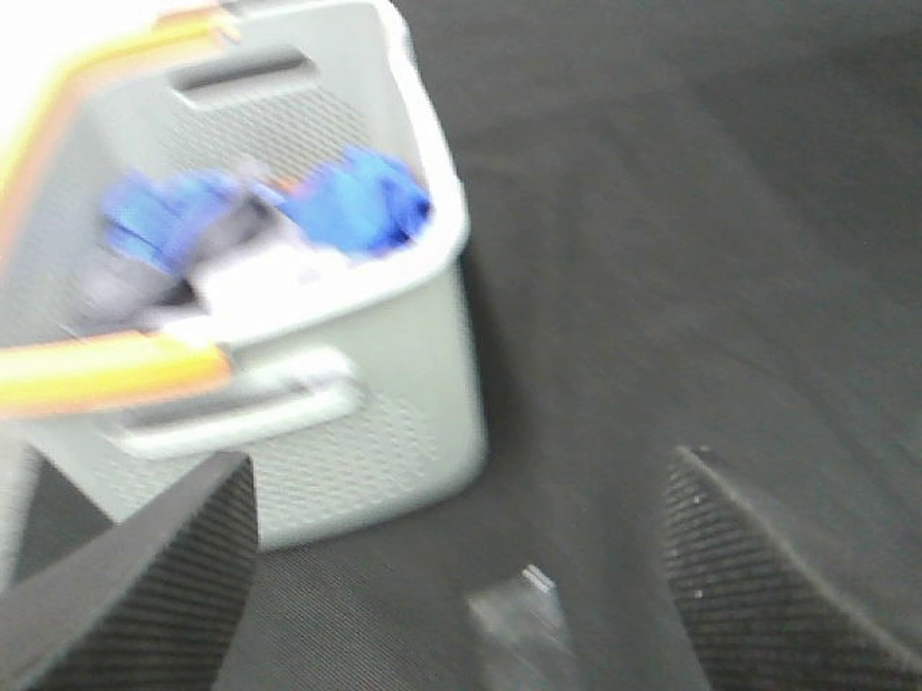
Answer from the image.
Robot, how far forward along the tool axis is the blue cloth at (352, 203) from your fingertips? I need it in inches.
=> 17 in.
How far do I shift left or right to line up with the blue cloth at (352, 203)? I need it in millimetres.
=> Around 73 mm left.
